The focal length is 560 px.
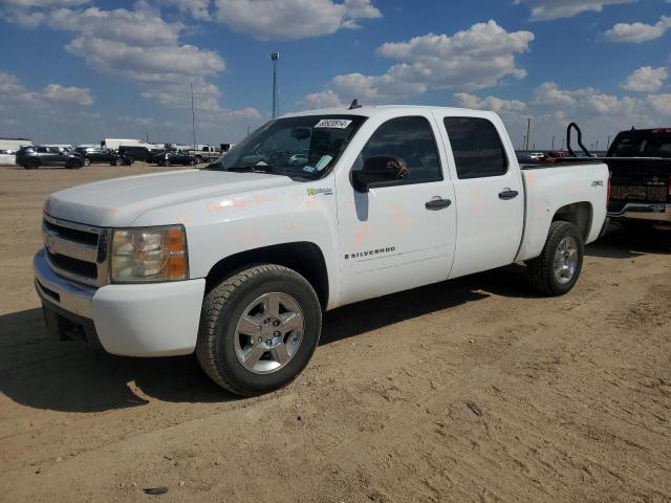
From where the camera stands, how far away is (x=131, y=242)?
10.4 ft

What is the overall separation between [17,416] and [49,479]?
0.80 meters

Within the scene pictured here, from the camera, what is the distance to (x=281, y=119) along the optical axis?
198 inches

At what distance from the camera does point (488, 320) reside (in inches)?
209

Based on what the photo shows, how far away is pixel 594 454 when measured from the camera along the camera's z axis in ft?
9.92

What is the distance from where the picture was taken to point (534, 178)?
5.53 metres

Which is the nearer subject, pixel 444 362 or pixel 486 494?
pixel 486 494

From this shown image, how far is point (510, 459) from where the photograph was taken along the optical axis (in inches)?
117

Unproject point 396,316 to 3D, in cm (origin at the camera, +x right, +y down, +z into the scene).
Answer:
(59, 63, 538)

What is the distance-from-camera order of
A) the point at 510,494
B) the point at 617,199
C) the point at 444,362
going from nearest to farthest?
the point at 510,494 < the point at 444,362 < the point at 617,199

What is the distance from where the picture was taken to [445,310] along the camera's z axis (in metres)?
5.60

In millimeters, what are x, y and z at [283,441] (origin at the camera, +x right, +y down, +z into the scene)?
(-292, 1070, 3156)

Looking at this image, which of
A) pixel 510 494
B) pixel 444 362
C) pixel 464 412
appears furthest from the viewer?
pixel 444 362

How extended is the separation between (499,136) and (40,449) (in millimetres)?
4483

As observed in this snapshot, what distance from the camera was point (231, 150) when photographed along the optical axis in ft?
17.0

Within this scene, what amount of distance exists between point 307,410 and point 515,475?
1.28 metres

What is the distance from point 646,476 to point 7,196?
752 inches

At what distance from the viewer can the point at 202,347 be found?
11.2 ft

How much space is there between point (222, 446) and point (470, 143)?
132 inches

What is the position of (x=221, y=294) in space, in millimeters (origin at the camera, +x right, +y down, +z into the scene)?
(-685, 262, 3379)

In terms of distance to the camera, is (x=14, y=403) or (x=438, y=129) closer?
(x=14, y=403)

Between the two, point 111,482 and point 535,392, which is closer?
point 111,482

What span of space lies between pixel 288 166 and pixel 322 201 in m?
0.60
